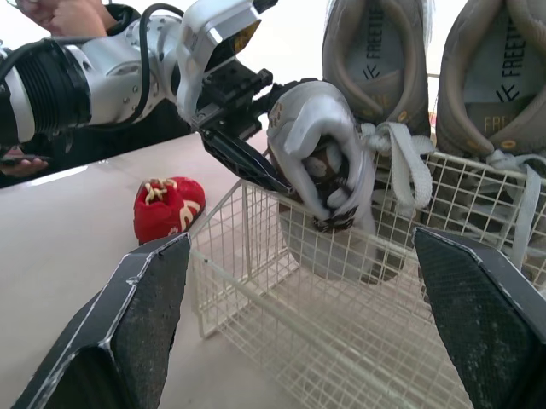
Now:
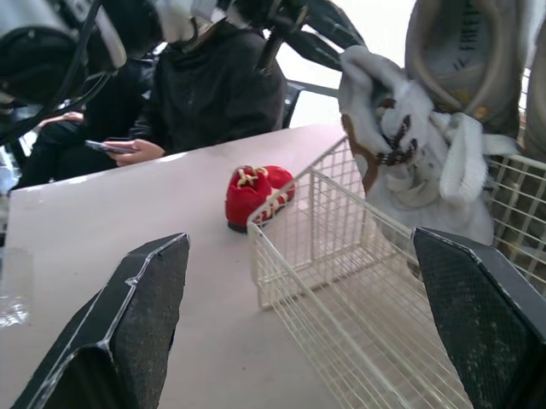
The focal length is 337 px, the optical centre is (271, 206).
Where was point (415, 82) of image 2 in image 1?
[340, 88]
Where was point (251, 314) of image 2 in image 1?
[193, 343]
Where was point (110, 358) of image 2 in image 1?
on the gripper
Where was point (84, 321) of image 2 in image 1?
on the gripper
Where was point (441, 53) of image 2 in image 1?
[361, 61]
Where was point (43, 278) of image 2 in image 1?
out of view
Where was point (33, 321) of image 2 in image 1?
out of view
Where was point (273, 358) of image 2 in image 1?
[229, 384]
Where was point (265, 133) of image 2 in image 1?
[161, 142]
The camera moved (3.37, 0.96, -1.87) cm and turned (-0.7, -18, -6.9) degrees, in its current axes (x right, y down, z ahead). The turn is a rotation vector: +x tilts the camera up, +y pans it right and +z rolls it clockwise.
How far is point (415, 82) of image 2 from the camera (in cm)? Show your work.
Same point in image 1: (340, 88)
Lens distortion: small
Without the rotation = (340, 88) rotated by (0.7, 18, 6.9) degrees = (480, 85)
Disparity in x = 480 - 415 = 65 px
Pixels from centre = 480 - 271 = 209 px
Depth = (focal length * move right - pixels from centre * move ahead) / disparity = (337 * 3.37 - 209 * (-1.87)) / 65 = (1135.69 - (-390.83)) / 65 = 1526.52 / 65 = 23.5 cm
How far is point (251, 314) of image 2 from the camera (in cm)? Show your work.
Same point in image 1: (193, 343)
Lens distortion: small
Without the rotation = (193, 343) rotated by (0.7, 18, 6.9) degrees = (285, 331)
Disparity in x = 285 - 251 = 34 px
Pixels from centre = 285 - 271 = 14 px
Depth = (focal length * move right - pixels from centre * move ahead) / disparity = (337 * 3.37 - 14 * (-1.87)) / 34 = (1135.69 - (-26.18)) / 34 = 1161.87 / 34 = 34.2 cm
